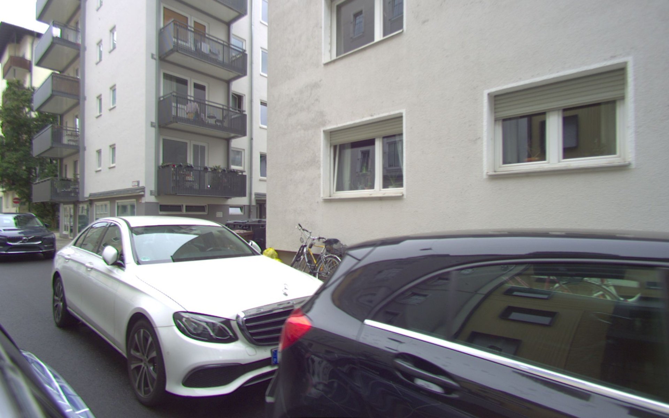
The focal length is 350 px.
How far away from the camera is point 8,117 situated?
29.7 m

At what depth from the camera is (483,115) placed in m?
5.16

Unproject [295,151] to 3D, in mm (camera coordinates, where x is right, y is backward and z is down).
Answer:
(-763, -7964, -1263)

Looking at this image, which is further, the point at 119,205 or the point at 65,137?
the point at 65,137

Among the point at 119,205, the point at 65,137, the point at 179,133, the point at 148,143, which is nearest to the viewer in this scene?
the point at 148,143

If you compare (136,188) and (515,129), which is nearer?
(515,129)

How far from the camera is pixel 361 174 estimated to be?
719 centimetres

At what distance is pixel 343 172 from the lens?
7.81 meters

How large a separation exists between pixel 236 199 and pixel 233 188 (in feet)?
5.98

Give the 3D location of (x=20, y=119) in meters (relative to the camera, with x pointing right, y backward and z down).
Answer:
(-27.83, -31.29, -7.76)

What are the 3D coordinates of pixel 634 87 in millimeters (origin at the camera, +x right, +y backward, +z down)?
(3627, -4128, -1383)

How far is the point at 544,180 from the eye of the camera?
461 centimetres

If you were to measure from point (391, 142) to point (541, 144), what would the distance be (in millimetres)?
5230

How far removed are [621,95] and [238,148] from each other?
15.6m

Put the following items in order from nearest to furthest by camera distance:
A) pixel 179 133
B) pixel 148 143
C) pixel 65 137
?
pixel 148 143 < pixel 179 133 < pixel 65 137

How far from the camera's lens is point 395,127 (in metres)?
6.42

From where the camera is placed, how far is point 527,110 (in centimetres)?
496

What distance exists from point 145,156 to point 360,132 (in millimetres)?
10810

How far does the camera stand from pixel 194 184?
14.2m

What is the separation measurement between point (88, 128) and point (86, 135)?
1.46 ft

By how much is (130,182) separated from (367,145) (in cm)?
1088

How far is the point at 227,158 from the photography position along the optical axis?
16.9 m

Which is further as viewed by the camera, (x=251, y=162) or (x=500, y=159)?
(x=251, y=162)
